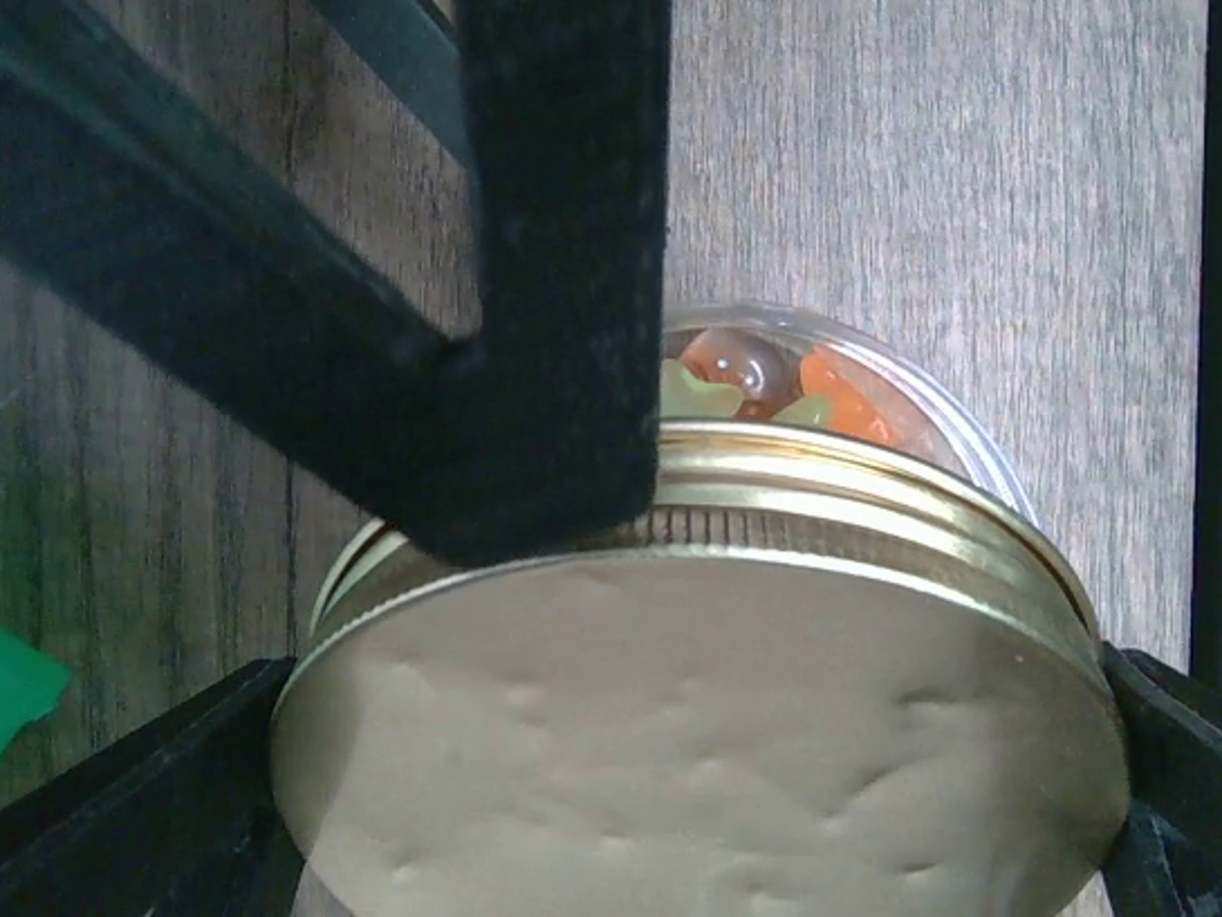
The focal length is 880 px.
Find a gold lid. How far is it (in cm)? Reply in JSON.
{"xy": [810, 691], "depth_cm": 6.9}
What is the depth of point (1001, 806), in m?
0.07
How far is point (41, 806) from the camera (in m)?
0.06
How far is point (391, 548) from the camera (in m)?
0.07
